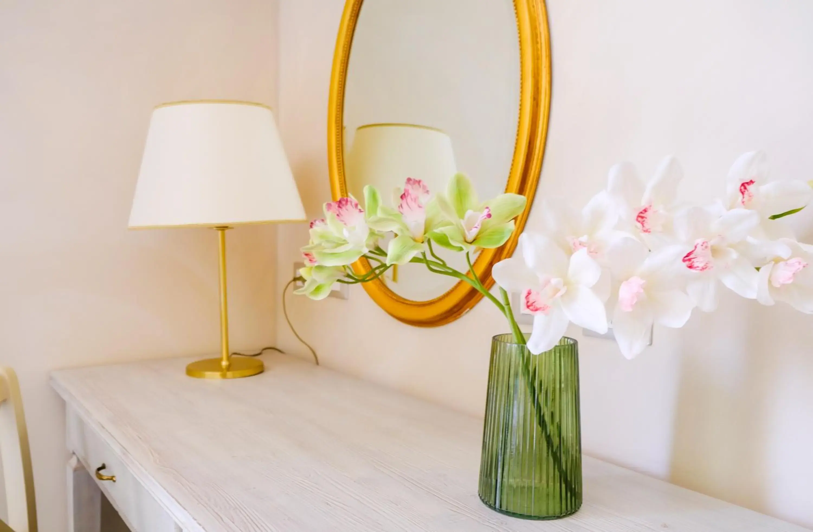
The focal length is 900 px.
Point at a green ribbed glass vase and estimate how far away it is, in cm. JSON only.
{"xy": [532, 432], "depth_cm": 99.1}
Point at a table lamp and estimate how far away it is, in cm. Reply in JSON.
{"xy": [215, 188], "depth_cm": 145.2}
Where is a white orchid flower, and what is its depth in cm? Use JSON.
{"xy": [554, 289], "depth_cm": 90.6}
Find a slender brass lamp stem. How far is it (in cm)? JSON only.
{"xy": [225, 359], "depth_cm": 157.3}
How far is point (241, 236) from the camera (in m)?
1.817
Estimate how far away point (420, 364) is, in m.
1.441
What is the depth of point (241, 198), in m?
1.461
